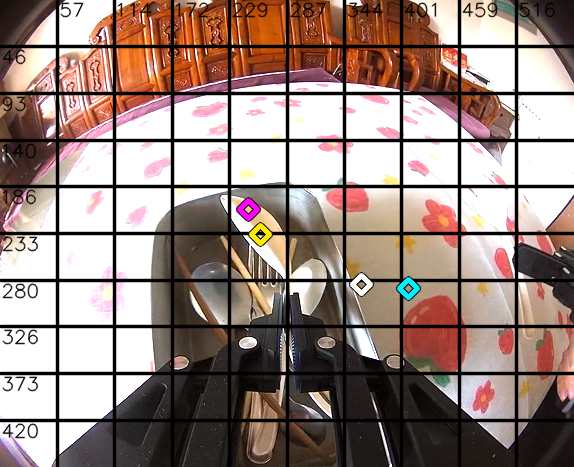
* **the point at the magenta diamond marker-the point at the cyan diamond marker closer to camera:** the point at the magenta diamond marker
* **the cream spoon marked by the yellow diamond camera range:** 5.1 inches
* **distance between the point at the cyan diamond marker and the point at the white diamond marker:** 1.8 inches
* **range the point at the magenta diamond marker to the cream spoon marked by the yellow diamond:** 0.7 inches
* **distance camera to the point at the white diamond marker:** 7.0 inches
